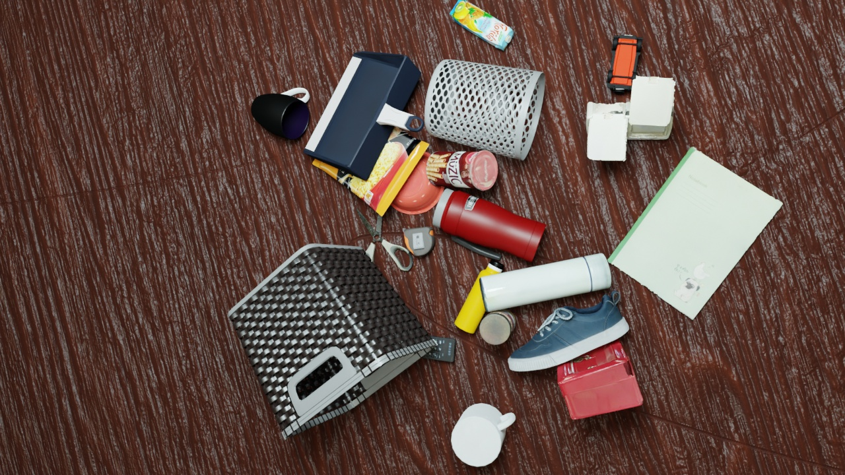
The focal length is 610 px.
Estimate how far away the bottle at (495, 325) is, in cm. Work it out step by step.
Edge pixels: (479, 325), (516, 325)
Physical size ≈ 7.0 cm
Size in pixels = 516 - 479 = 37 px
Depth = focal length · physical size / size in pixels = 610 · 7.0 / 37 = 115.4 cm
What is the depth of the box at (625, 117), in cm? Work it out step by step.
Edge pixels: (586, 118), (672, 118)
Physical size ≈ 14.4 cm
Size in pixels = 672 - 586 = 86 px
Depth = focal length · physical size / size in pixels = 610 · 14.4 / 86 = 102.1 cm
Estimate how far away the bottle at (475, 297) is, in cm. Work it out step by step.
Edge pixels: (498, 261), (463, 330)
Physical size ≈ 14.8 cm
Size in pixels = √((498 - 463)² + (330 - 261)²) = 77 px
Depth = focal length · physical size / size in pixels = 610 · 14.8 / 77 = 117.2 cm
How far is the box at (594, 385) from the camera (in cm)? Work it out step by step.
Edge pixels: (562, 395), (633, 371)
Physical size ≈ 13.1 cm
Size in pixels = √((633 - 562)² + (395 - 371)²) = 75 px
Depth = focal length · physical size / size in pixels = 610 · 13.1 / 75 = 106.5 cm
